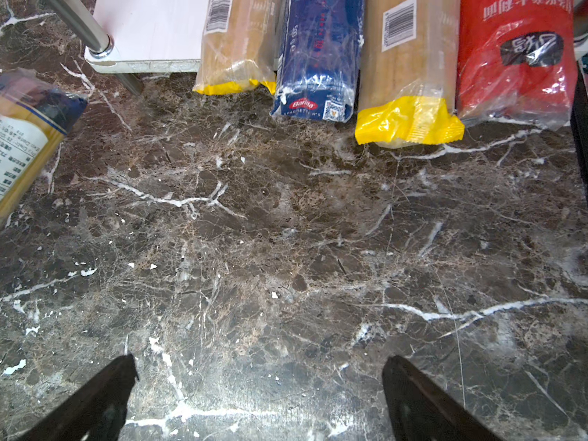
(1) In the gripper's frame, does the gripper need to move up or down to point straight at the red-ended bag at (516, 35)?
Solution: up
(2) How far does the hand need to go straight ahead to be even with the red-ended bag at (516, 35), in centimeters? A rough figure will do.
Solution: 17
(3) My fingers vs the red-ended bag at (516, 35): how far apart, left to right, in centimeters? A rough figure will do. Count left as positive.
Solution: -20
